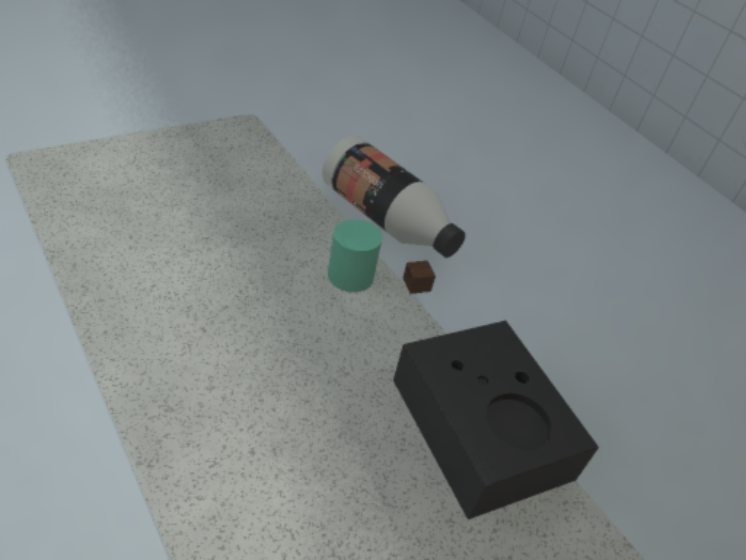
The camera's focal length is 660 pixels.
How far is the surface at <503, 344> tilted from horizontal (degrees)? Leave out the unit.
0
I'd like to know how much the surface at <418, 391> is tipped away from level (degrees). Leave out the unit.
90
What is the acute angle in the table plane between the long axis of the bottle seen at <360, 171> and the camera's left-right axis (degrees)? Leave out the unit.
47
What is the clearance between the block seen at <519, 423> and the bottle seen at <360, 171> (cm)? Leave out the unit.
10
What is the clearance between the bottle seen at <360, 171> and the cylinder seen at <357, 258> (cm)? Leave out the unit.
3
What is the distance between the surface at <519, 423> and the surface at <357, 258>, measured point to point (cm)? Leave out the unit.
19
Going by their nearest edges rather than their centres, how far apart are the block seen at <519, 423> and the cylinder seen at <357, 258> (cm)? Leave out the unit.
10
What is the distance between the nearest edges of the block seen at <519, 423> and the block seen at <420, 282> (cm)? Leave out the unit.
8
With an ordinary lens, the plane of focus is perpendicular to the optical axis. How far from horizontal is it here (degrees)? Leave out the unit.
48
